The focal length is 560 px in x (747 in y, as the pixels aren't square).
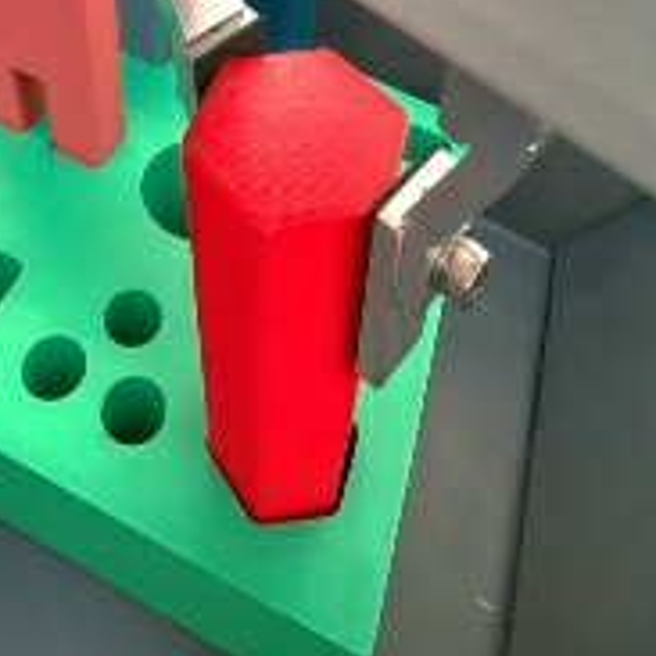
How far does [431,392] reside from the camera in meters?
0.279

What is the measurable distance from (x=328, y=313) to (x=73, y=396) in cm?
10.5

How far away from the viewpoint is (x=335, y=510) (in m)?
0.186

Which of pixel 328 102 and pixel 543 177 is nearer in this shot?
pixel 328 102

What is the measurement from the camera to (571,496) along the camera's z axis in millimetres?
236

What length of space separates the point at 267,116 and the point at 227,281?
0.028 meters

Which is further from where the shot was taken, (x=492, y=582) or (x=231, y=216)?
(x=492, y=582)

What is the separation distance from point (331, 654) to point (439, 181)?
0.368 ft

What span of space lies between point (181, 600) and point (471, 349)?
18.1cm

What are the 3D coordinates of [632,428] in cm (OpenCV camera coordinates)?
(12.4, 3.1, 23.8)

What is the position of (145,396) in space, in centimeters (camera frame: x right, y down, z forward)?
(-6.6, 1.8, 19.7)

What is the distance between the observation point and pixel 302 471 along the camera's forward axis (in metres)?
0.164

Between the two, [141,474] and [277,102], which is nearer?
[277,102]

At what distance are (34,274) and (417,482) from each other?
0.173 meters

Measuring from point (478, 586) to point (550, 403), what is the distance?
0.267 feet

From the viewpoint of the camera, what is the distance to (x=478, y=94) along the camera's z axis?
9.6cm

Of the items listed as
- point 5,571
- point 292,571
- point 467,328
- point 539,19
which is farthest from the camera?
point 467,328

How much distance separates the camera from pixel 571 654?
0.648 ft

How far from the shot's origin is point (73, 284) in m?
0.206

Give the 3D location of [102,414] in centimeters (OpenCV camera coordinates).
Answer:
(-7.7, 2.2, 18.4)

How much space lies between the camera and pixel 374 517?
18.2 centimetres

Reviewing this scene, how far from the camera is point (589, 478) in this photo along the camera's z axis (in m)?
0.236

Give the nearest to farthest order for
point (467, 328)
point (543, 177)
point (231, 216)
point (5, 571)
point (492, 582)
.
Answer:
point (231, 216) → point (5, 571) → point (492, 582) → point (467, 328) → point (543, 177)
